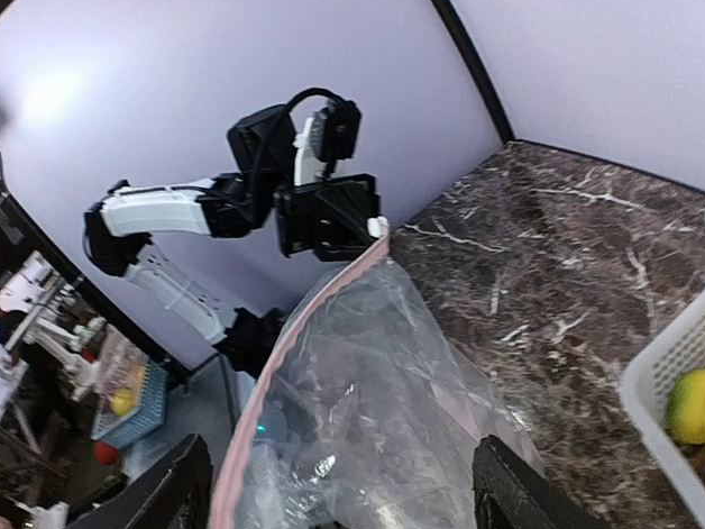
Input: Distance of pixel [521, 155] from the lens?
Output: 0.788 m
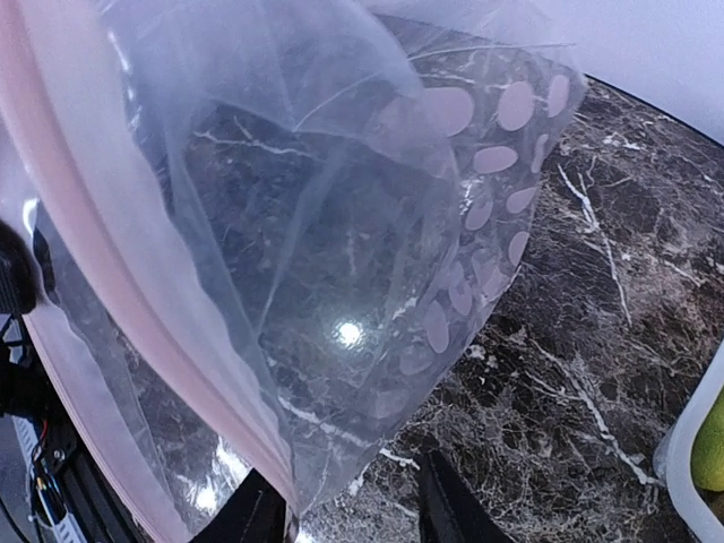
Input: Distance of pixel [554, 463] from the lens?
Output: 0.227 m
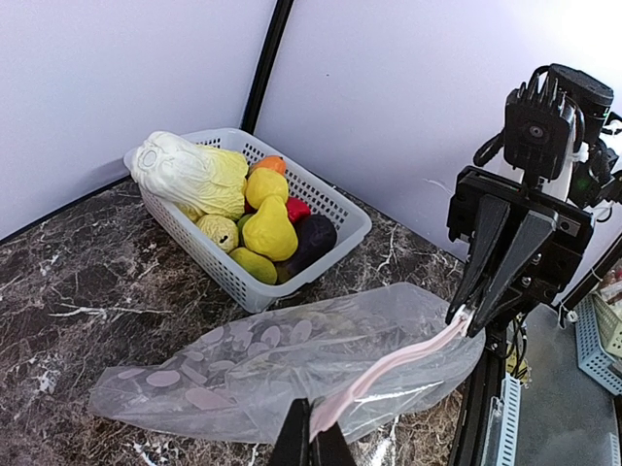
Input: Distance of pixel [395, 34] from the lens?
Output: 0.637 m
